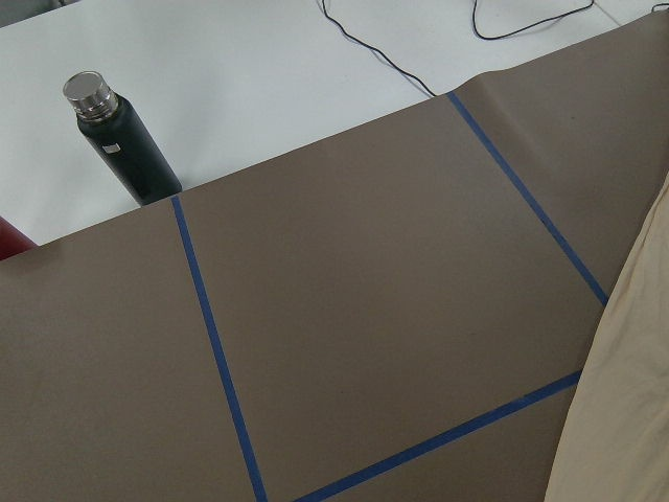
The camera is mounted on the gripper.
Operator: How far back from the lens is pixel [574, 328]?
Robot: 0.505 m.
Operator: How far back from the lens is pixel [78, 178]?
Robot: 0.797 m.
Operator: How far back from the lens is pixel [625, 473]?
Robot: 0.436 m.
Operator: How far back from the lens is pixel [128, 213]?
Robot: 0.625 m.
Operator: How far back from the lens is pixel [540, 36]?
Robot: 0.866 m.
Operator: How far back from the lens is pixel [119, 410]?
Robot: 0.507 m.
